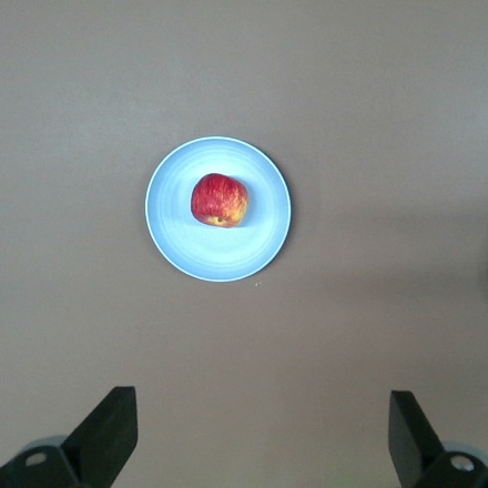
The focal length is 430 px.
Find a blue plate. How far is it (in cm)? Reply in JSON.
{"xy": [210, 253], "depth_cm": 61.2}
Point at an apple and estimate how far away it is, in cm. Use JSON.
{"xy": [219, 197], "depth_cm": 52.5}
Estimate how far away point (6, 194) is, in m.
0.608
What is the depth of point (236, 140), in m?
0.570
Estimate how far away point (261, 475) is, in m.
0.692
